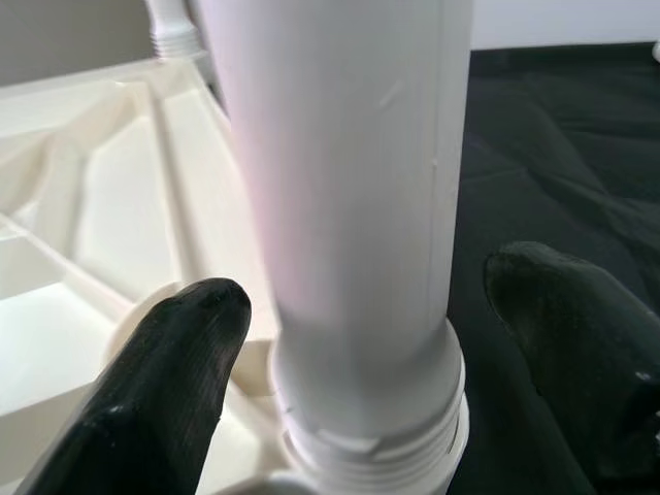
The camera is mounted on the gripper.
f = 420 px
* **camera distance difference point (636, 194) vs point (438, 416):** 0.193 metres
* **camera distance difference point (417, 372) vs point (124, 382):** 0.030 metres
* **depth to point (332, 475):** 0.092 metres
